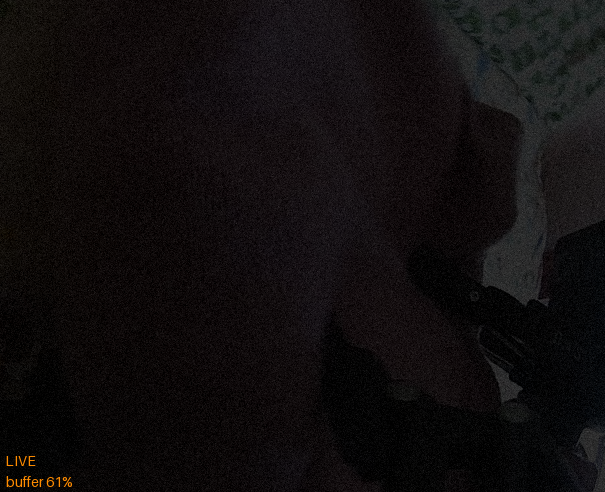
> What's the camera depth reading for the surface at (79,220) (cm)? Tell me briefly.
Somewhere near 7 cm.
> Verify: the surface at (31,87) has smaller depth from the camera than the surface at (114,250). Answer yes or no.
No
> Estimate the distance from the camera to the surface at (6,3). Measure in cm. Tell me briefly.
Looks like 8 cm.
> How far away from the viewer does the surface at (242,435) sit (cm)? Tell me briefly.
That's 7 cm.
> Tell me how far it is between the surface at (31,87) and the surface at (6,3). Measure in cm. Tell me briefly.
approx 3 cm
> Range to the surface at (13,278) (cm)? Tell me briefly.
Its depth is about 9 cm.
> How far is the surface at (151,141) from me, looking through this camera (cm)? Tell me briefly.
Approximately 7 cm.
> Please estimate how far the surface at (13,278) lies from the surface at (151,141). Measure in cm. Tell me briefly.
Looks like 6 cm.
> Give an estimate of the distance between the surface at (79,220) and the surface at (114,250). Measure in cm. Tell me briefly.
They're about 1 cm apart.
